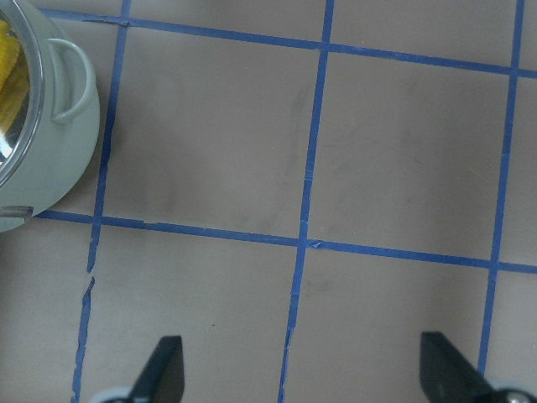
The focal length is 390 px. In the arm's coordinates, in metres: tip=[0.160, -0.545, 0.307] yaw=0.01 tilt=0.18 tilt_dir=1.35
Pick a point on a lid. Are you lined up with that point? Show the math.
Lid: at (21, 70)
Where the gripper would land: (273, 268)
Offset right in the picture ≈ -0.265 m
Offset up in the picture ≈ 0.220 m
Picture right, in the arm's axes = (cos(yaw), sin(yaw)) = (cos(0.01), sin(0.01)) = (1.000, 0.010)
Picture up, in the arm's axes = (-sin(yaw), cos(yaw)) = (-0.010, 1.000)
Move = offset right × picture right + offset up × picture up = -0.265 × (1.000, 0.010) + 0.220 × (-0.010, 1.000) = (-0.267, 0.217) m
New position = tip + move = (0.160, -0.545) + (-0.267, 0.217) = (-0.107, -0.328) m
Length of the move = √((-0.267)² + 0.217²) = 0.344 m
Lined up (within 0.02 m)? 0.344 ≥ 0.02, so no
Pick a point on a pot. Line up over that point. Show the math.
Pot: at (47, 144)
Where the gripper would land: (273, 268)
Offset right in the picture ≈ -0.204 m
Offset up in the picture ≈ 0.126 m
Picture right, in the arm's axes = (cos(yaw), sin(yaw)) = (cos(0.01), sin(0.01)) = (1.000, 0.010)
Picture up, in the arm's axes = (-sin(yaw), cos(yaw)) = (-0.010, 1.000)
Move = offset right × picture right + offset up × picture up = -0.204 × (1.000, 0.010) + 0.126 × (-0.010, 1.000) = (-0.205, 0.124) m
New position = tip + move = (0.160, -0.545) + (-0.205, 0.124) = (-0.045, -0.421) m
Length of the move = √((-0.205)² + 0.124²) = 0.240 m
Lined up before the move (within 0.02 m)? 0.240 ≥ 0.02, so no
